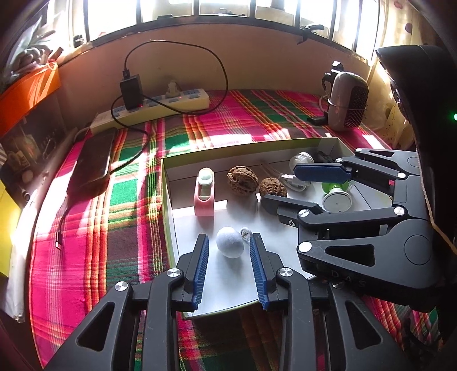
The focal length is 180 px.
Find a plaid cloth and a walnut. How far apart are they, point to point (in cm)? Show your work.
Plaid cloth: pixel (113, 233), depth: about 15.1 cm
Walnut: pixel (243, 182), depth: about 16.8 cm
Offset in the image plane: about 14.3 cm
Depth offset = 16.8 - 15.1 = 1.7 cm
Straight-line distance = sqrt(offset in the image plane^2 + depth offset^2) = sqrt(14.3^2 + 1.7^2) = 14.4 cm
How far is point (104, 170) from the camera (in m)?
0.188
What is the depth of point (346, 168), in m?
0.125
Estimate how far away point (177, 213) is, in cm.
16.7
